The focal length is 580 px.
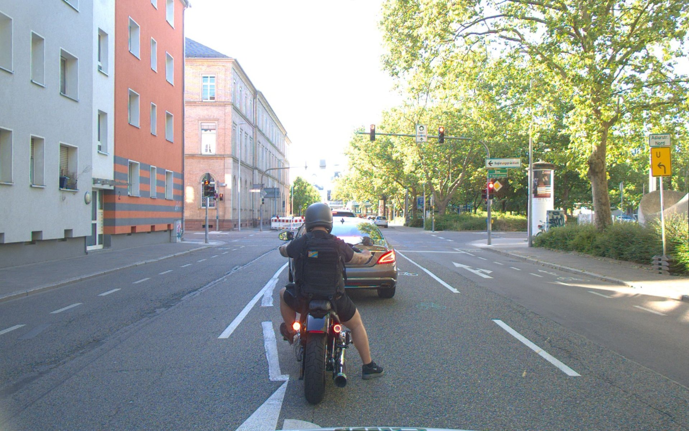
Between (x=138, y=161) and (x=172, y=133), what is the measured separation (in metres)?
5.47

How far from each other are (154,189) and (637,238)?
20.0 m

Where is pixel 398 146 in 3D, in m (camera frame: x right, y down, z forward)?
(5.02, -6.43, 59.58)

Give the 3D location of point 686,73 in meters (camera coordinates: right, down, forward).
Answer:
(12.09, -4.75, 20.82)

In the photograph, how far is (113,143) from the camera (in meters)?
21.7

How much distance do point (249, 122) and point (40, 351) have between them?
170 feet

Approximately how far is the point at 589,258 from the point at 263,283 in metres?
12.0

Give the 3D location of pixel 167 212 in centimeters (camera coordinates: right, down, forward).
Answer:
(-896, 4, 2833)

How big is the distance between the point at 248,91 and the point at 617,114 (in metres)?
41.7

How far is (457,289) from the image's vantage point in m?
11.9

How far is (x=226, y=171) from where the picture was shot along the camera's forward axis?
4804 cm

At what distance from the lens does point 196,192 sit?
48.1 metres

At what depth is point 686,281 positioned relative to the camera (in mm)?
13096

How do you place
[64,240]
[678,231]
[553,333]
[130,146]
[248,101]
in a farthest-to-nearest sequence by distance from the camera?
[248,101] > [130,146] > [64,240] > [678,231] > [553,333]

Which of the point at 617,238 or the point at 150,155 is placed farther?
the point at 150,155

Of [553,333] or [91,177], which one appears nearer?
[553,333]

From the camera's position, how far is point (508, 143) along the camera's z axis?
49040 millimetres

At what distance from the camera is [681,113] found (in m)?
20.9

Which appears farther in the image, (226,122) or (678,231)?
(226,122)

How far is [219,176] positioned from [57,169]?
31.0 m

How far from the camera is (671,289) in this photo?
12117 millimetres

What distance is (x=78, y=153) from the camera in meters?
18.7

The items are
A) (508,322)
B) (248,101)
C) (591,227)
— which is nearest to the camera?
(508,322)
